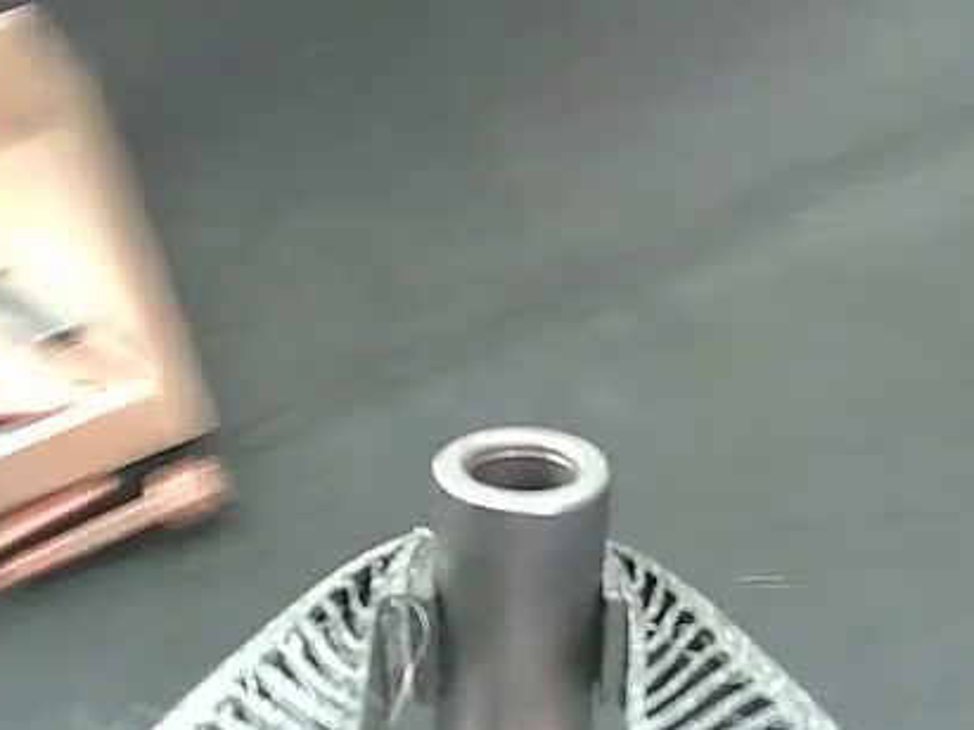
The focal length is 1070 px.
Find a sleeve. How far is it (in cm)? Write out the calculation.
Location: (522, 643)
Endpoints: (439, 606), (603, 606)
Size in the image = 603 - 439 = 164 px
True size ≈ 1.9 cm
Distance from the camera = focal length × true size / size in the image = 1070 × 1.9 / 164 = 12.4 cm
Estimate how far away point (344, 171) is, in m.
0.373
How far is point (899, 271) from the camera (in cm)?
33.6
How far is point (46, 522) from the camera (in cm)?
33.4
